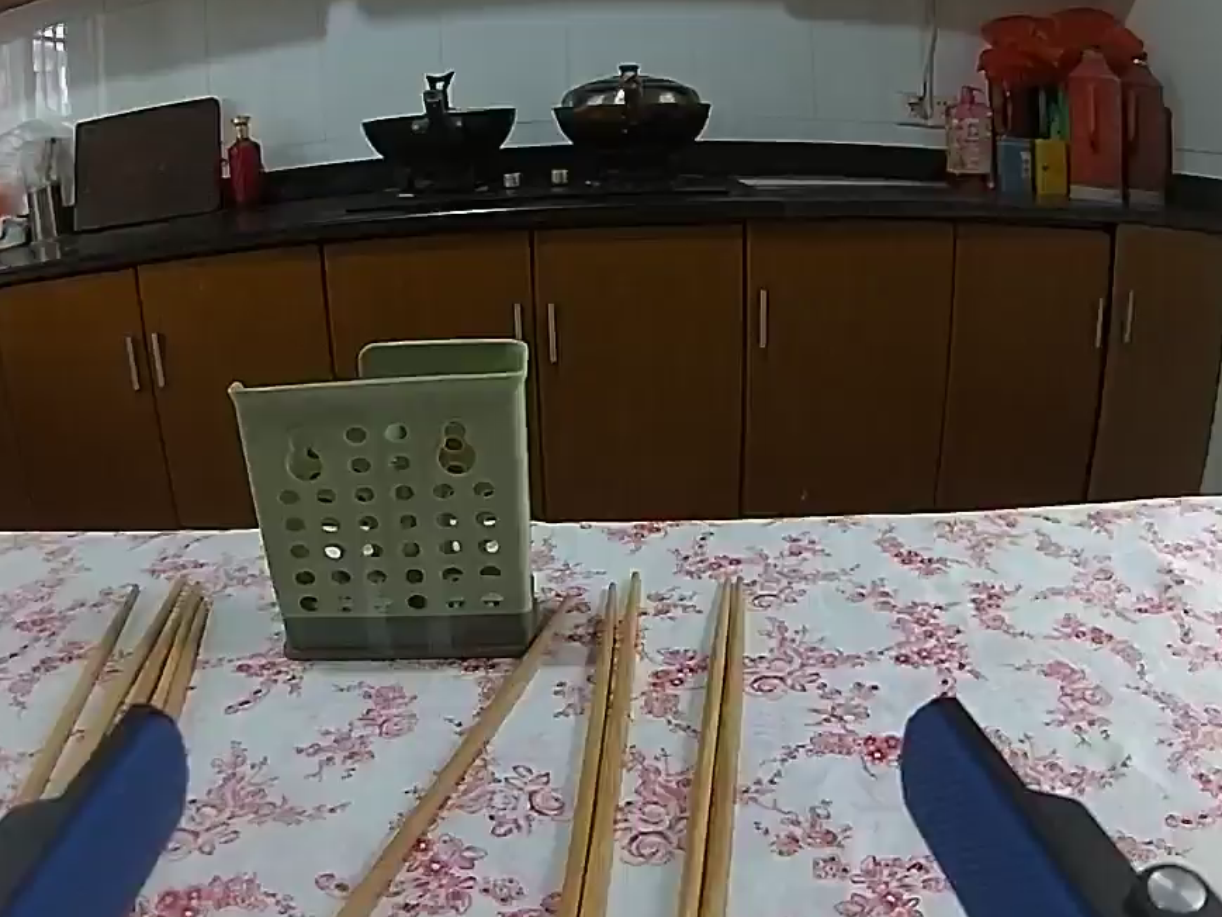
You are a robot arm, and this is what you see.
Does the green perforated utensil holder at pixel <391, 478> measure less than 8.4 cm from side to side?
no

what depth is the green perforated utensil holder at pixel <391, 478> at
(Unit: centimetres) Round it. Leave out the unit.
39

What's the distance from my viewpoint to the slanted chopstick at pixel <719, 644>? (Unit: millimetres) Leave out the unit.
417

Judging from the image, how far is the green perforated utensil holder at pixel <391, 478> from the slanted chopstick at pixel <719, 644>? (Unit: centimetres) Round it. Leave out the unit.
18

